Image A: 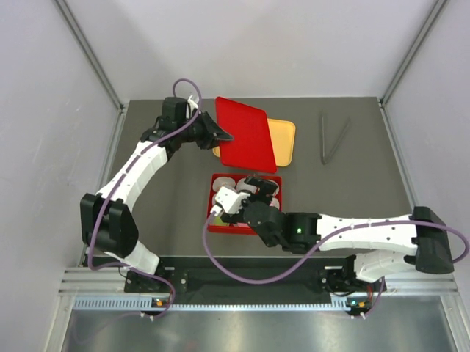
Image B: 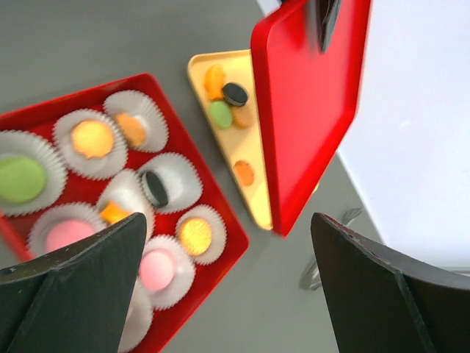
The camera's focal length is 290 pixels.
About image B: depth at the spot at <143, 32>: 41cm
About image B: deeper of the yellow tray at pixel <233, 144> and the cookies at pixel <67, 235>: the yellow tray
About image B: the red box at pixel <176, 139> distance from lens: 36cm
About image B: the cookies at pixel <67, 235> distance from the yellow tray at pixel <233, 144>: 28cm
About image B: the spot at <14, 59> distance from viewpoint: 29cm
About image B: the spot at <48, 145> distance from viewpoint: 28cm
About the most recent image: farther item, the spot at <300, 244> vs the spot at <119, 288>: the spot at <300, 244>
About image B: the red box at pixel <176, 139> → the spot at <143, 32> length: 18cm
